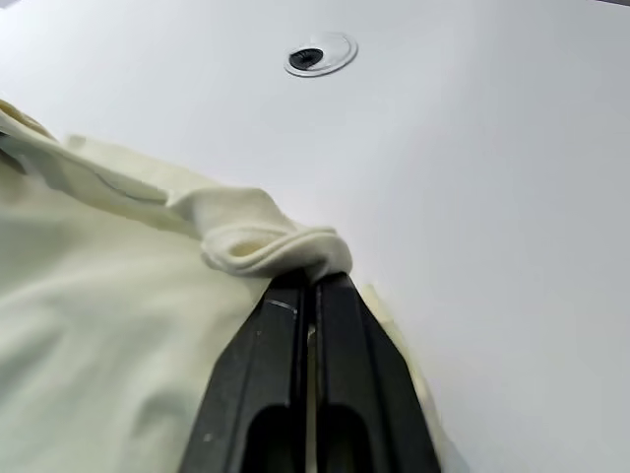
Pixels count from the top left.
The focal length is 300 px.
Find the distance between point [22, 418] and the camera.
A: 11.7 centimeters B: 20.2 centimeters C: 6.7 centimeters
A
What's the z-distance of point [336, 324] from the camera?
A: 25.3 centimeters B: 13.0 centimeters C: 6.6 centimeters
C
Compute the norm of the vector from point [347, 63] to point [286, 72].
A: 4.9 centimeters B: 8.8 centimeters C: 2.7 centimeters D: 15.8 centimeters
A
